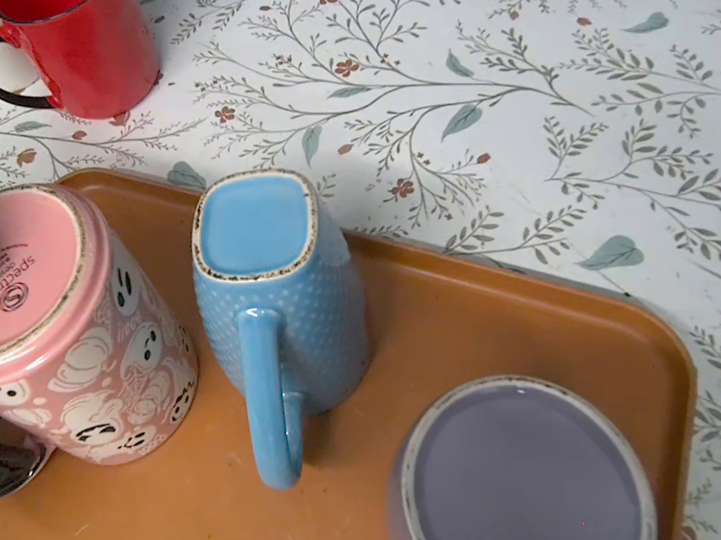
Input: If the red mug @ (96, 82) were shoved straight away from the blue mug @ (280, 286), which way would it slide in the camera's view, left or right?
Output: Left.
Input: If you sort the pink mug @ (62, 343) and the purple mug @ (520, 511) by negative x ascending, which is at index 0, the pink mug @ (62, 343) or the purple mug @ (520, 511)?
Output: The purple mug.
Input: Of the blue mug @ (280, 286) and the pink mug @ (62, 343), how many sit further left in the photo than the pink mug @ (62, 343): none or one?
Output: None.
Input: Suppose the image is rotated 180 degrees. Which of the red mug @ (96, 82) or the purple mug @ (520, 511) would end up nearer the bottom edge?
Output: The red mug.
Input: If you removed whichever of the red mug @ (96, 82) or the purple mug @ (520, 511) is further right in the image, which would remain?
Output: The red mug.
